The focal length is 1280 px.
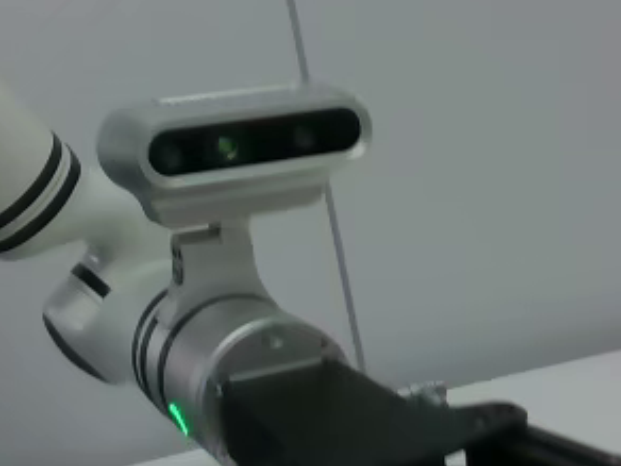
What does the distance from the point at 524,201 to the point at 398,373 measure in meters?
0.150

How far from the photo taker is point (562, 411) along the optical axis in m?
0.817

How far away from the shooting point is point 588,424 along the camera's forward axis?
78.9 cm

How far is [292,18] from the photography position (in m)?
0.854

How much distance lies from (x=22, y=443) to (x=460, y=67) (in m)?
0.394

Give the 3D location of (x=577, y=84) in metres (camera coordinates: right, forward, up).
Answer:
(0.182, 0.881, 0.102)

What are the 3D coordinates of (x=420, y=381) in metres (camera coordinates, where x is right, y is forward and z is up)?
(0.078, 0.913, -0.105)

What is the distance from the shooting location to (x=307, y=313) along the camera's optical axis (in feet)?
2.943

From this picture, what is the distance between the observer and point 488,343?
91.2cm

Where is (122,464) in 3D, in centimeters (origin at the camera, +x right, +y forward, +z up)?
(-13.0, 89.3, -16.0)

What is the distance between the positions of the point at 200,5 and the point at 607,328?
14.34 inches

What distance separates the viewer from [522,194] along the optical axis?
893 mm

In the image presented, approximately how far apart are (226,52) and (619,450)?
0.355m

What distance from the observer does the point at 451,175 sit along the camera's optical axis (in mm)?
885

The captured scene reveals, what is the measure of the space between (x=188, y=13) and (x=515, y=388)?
334mm

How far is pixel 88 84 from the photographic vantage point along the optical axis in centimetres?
84.9

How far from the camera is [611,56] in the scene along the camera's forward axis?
0.880 m
